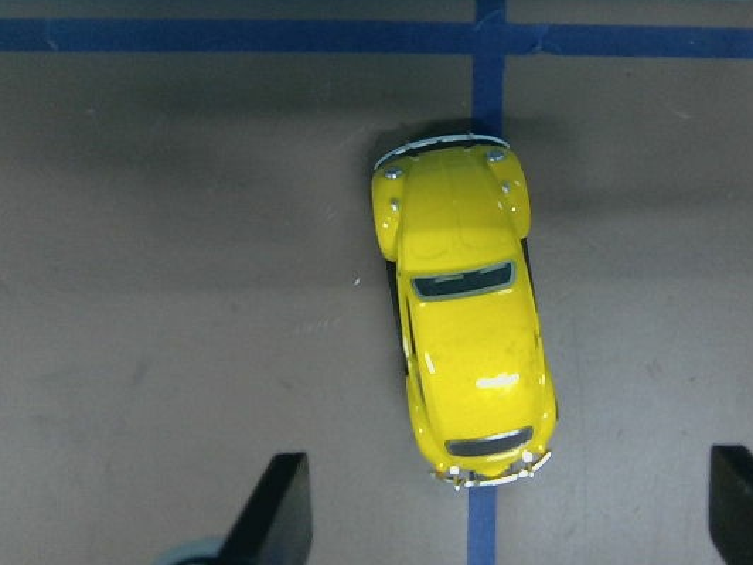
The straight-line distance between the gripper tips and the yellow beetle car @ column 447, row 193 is 7.8 centimeters.
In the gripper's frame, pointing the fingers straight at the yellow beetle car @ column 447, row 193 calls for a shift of 1.5 centimeters to the left and 6.5 centimeters up.
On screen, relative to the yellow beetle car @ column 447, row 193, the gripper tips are lower.
